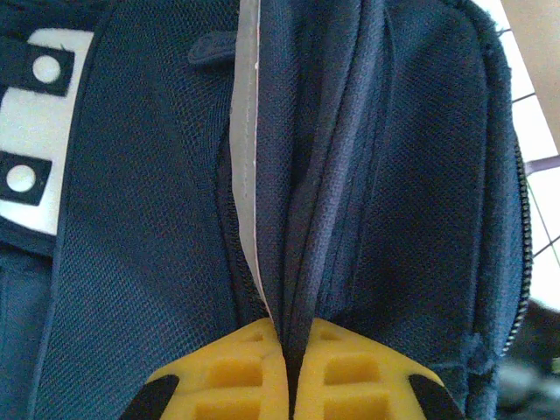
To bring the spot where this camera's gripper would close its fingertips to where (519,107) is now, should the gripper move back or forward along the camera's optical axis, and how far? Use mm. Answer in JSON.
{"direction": "forward", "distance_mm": 391}

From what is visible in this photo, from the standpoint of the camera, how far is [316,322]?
0.285ft

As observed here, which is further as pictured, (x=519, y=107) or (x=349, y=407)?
(x=519, y=107)

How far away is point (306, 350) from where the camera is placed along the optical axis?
0.073 m

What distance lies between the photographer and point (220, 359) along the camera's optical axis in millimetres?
70

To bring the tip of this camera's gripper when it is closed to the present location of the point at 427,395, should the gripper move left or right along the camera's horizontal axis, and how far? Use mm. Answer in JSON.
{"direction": "right", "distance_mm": 24}

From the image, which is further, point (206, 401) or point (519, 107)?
point (519, 107)

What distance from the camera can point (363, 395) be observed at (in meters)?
0.059

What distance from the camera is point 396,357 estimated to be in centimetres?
7.0

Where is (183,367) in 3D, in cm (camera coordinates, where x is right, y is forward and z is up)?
(-1.8, 6.6, -3.0)

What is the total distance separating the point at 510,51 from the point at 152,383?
2.038 feet

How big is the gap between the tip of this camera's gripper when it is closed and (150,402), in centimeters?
4.4

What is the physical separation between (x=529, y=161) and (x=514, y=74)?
127 mm

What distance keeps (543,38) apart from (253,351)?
0.661m

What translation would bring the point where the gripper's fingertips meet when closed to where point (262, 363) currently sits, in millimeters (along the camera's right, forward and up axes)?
(-5, -25, 4)

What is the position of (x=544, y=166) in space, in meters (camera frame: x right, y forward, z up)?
(0.382, 0.491, 0.065)

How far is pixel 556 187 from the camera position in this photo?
0.494 metres

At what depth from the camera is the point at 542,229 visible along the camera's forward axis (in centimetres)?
46.8

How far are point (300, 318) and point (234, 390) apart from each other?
0.022 m

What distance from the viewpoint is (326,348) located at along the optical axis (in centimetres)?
7.4

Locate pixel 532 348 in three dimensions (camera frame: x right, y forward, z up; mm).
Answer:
(119, 161, -64)

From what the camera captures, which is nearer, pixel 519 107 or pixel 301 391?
pixel 301 391

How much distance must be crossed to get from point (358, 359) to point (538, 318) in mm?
150

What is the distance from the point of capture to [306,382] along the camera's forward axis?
0.203ft
